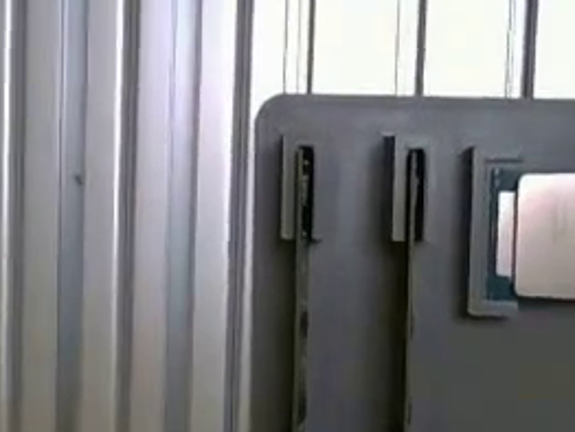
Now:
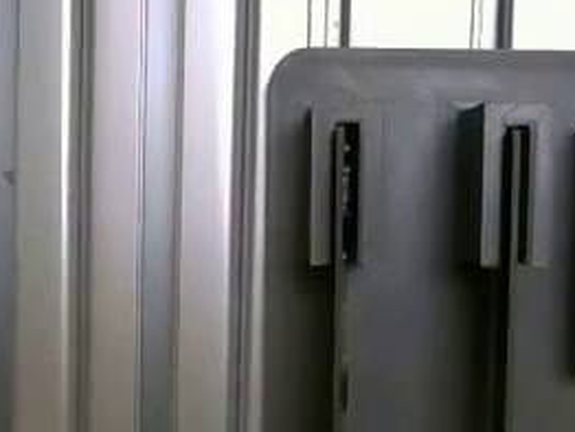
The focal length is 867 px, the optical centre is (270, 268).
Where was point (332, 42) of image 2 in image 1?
[300, 90]
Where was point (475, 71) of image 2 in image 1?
[396, 110]
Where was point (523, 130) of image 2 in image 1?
[419, 152]
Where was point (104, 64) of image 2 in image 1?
[144, 104]
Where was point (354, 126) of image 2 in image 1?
[310, 148]
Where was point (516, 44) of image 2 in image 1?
[426, 92]
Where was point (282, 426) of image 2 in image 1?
[264, 352]
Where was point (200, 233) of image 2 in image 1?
[209, 219]
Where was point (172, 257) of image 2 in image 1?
[189, 236]
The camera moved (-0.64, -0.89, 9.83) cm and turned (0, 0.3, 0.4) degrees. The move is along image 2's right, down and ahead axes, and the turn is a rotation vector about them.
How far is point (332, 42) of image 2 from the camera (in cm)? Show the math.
Match in image 1: (300, 90)
Lens distortion: small
Without the rotation = (300, 90) rotated by (0, -0.3, -0.4) degrees = (294, 90)
Disparity in y = 90 - 42 = 48 px
Pixels from centre = 90 - 268 = -178 px
Depth = (focal length · move down - pixels from centre · move ahead) / disparity = (867 · (-0.89) - (-178) · 9.83) / 48 = (-771.63 - (-1749.74)) / 48 = 978.11 / 48 = 20.4 cm
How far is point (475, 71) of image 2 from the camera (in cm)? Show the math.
Match in image 1: (396, 110)
Lens distortion: small
Without the rotation = (396, 110) rotated by (0, -0.3, -0.4) degrees = (390, 109)
Disparity in x = 390 - 475 = -85 px
Pixels from centre = 390 - 270 = 120 px
Depth = (focal length · move right - pixels from centre · move ahead) / disparity = (867 · (-0.64) - 120 · 9.83) / (-85) = (-554.88 - 1179.6) / (-85) = -1734.48 / (-85) = 20.4 cm
